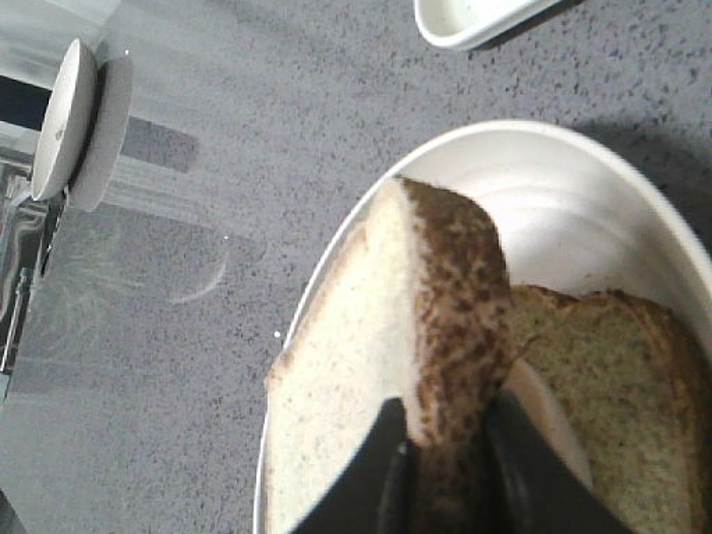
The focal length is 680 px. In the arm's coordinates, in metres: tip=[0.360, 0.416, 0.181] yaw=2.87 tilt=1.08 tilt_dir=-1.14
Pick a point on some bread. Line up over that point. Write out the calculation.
Bread: at (627, 372)
Where the gripper would land: (599, 458)
Offset right in the image ≈ 0.008 m
Offset up in the image ≈ 0.015 m
Image right, in the arm's axes = (cos(yaw), sin(yaw)) = (cos(2.87), sin(2.87)) = (-0.963, 0.268)
Image up, in the arm's axes = (-sin(yaw), cos(yaw)) = (-0.268, -0.963)
Move = offset right × image right + offset up × image up = 0.008 × (-0.963, 0.268) + 0.015 × (-0.268, -0.963) = (-0.012, -0.012) m
New position = tip + move = (0.360, 0.416) + (-0.012, -0.012) = (0.348, 0.404) m
Length of the move = √((-0.012)² + (-0.012)²) = 0.017 m
Lined up before the move (within 0.02 m)? 0.017 < 0.02, so yes
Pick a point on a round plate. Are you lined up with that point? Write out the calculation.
Round plate: at (583, 225)
Where the gripper would land: (599, 458)
Offset right in the image ≈ -0.009 m
Offset up in the image ≈ 0.058 m
Image right, in the arm's axes = (cos(yaw), sin(yaw)) = (cos(2.87), sin(2.87)) = (-0.963, 0.268)
Image up, in the arm's axes = (-sin(yaw), cos(yaw)) = (-0.268, -0.963)
Move = offset right × image right + offset up × image up = -0.009 × (-0.963, 0.268) + 0.058 × (-0.268, -0.963) = (-0.007, -0.058) m
New position = tip + move = (0.360, 0.416) + (-0.007, -0.058) = (0.353, 0.358) m
Length of the move = √((-0.007)² + (-0.058)²) = 0.058 m
Lined up (within 0.02 m)? 0.058 ≥ 0.02, so no
